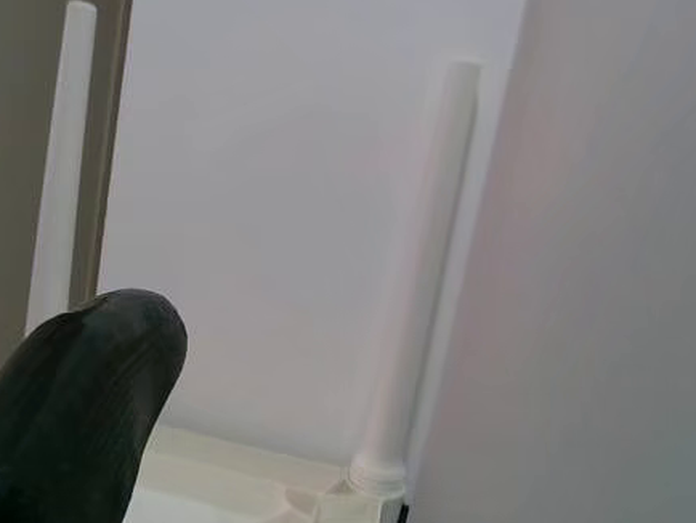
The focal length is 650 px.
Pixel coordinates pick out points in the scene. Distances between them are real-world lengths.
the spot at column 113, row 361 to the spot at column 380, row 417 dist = 52 cm.
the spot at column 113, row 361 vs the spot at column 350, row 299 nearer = The spot at column 113, row 361.
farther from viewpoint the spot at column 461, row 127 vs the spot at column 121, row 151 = The spot at column 121, row 151.
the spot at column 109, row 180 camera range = 62 cm.
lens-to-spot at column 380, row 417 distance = 57 cm.
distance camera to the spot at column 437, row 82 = 53 cm.
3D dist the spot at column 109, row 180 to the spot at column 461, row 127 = 34 cm.
